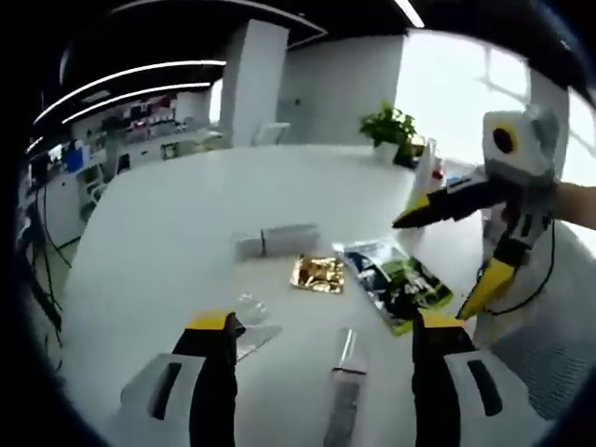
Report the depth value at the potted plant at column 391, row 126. 93.7 cm
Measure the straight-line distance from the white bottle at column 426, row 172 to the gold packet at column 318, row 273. 23.2 cm
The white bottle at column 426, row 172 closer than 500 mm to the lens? yes
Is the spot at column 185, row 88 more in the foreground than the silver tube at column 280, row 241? no
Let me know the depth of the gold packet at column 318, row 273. 23.9 cm
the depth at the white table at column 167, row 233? 25.7 cm
